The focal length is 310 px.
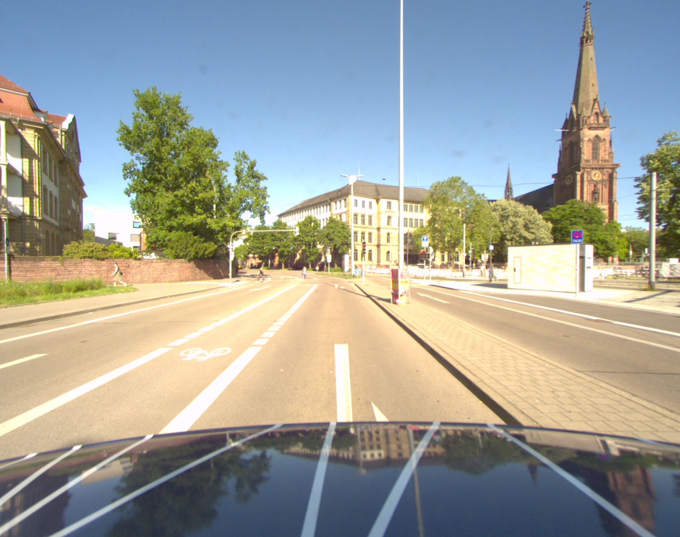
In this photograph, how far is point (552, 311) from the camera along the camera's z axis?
11.7 m

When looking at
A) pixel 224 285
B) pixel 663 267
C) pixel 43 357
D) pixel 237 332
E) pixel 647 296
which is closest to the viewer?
pixel 43 357

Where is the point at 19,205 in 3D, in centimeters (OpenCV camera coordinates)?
(-3070, -606, 2862)

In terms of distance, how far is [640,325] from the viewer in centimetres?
885

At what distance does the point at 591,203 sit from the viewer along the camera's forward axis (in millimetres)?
80535

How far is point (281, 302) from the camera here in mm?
14628

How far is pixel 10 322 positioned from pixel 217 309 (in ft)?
20.1

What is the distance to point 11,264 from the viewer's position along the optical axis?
19.8m

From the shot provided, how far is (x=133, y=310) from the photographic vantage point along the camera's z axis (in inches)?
507

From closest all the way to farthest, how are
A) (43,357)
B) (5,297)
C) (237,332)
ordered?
(43,357), (237,332), (5,297)

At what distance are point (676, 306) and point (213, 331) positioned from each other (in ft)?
60.3

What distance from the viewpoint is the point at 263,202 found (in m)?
34.1

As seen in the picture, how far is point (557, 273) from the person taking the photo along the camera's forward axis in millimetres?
18111

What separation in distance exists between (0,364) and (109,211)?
282 feet

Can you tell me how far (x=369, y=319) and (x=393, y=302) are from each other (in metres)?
1.93

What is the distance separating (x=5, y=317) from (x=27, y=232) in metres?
27.2

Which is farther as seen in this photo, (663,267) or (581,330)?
(663,267)

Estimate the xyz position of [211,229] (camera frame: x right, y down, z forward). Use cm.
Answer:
(-1383, -423, 3262)

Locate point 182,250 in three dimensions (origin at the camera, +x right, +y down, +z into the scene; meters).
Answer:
(-15.62, -1.79, 30.02)

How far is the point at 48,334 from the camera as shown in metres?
8.19

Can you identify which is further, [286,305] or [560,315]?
[286,305]

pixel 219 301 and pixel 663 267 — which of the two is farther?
pixel 663 267

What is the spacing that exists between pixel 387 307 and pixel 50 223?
39915 millimetres
